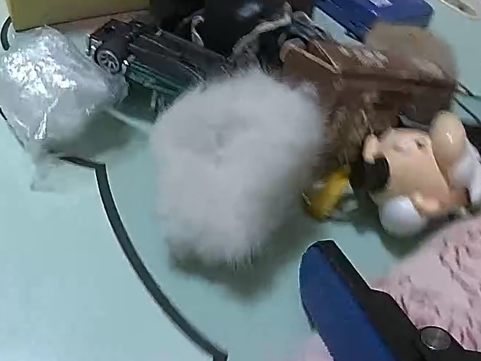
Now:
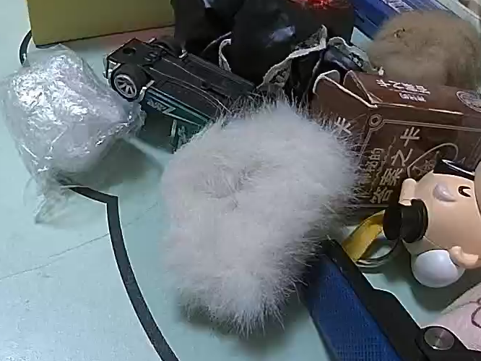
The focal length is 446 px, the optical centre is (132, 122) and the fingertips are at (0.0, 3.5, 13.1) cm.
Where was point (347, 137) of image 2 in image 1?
[314, 97]
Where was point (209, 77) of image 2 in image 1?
[184, 51]
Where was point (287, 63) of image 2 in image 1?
[254, 36]
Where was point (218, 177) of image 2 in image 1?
[201, 135]
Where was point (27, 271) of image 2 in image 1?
[25, 234]
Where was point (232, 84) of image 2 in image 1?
[205, 57]
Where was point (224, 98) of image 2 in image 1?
[199, 69]
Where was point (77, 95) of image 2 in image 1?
[66, 69]
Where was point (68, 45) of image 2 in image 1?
[50, 27]
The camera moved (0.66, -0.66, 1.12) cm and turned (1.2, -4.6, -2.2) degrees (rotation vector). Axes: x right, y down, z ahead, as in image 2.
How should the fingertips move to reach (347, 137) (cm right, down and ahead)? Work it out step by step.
Match in image 1: (314, 97)
Lens distortion: too large to triangulate
Depth by eye ≈ 11.2 cm
Right of the camera ≈ 5.9 cm
Down from the camera ≈ 0.4 cm
From the fingertips = (right, down, depth) - fingertips = (5.9, 0.4, 11.2) - (0.0, 3.5, 13.1) = (5.9, -3.1, -1.9) cm
Is that point where the fingertips would close? no
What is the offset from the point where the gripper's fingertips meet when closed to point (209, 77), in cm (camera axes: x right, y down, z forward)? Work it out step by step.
Match in image 1: (184, 51)
Lens distortion: small
With the camera's turn undone = (184, 51) rotated by (-1.2, 4.6, 2.2) degrees = (223, 62)
Disparity in y = 62 - 77 = -15 px
Pixels from centre = 62 - 122 = -60 px
Depth = (focal length × move down - pixels from centre × move ahead) / disparity = (446 × (-0.66) - (-60) × 1.12) / (-15) = (-294.36 - (-67.2)) / (-15) = -227.16 / (-15) = 15.1 cm
Right of the camera = (x - centre x) × depth / focal length = (209 - 132) × 15.1 / 446 = 2.6 cm
Down from the camera = (y - centre y) × depth / focal length = (77 - 122) × 15.1 / 446 = -1.5 cm
From the fingertips = (right, down, depth) - fingertips = (2.6, -1.5, 15.1) - (0.0, 3.5, 13.1) = (2.6, -5.0, 2.0) cm
Is that point where the fingertips would close? no
